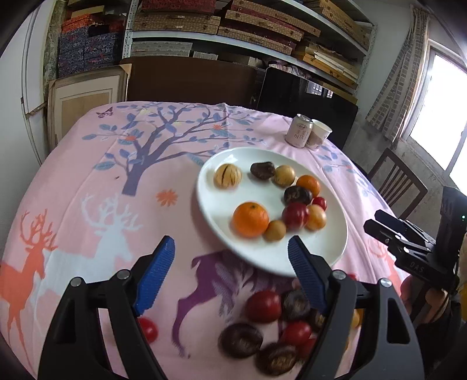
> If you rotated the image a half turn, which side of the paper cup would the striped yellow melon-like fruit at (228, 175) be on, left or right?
right
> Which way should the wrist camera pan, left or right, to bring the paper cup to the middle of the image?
right
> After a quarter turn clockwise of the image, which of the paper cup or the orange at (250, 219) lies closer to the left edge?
the orange
